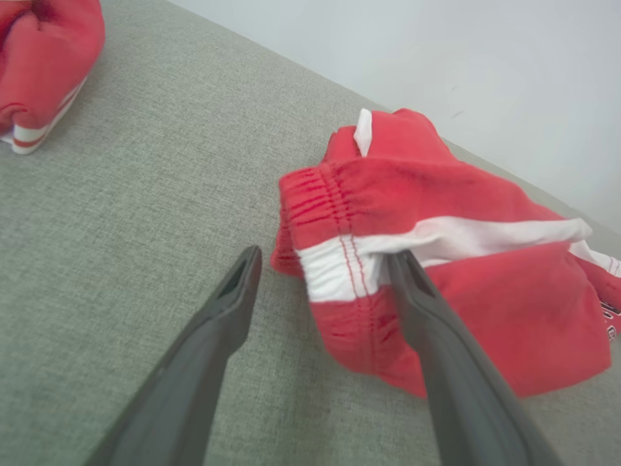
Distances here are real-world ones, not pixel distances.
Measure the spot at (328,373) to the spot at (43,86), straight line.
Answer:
17.2 centimeters.
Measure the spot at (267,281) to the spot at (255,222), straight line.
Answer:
3.4 centimeters.
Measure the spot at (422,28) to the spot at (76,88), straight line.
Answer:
52.0 centimeters.
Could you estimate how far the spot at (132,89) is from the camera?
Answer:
19.6 centimeters.
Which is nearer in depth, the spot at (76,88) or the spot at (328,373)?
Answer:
The spot at (328,373).
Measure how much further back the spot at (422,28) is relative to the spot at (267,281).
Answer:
35.6 centimeters.
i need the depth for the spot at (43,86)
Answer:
13.3 centimeters.
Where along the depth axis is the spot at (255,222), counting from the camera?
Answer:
16.4 centimeters.
